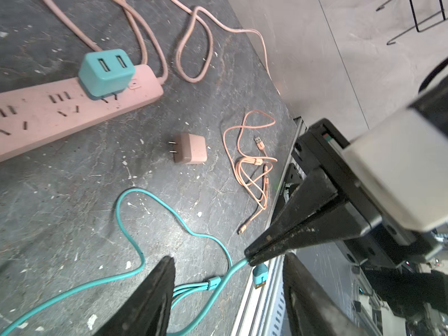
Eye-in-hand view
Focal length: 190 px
Which way would a fan aimed from the pink power strip at the teal charger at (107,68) push the air, right or left as seen by the camera?
Answer:
right
Using the usual image convention with the origin at the top-left corner, which has a smaller row index: the pink power strip or the teal charger?
Answer:
the teal charger
Pushing the pink power strip from its left side in the image, would it travel toward the middle or the edge of the photo?
Answer:
the middle
Suppose the image were accidentally flipped left-to-right. On which side of centre would the teal charger then be, left or right?
Answer:
right
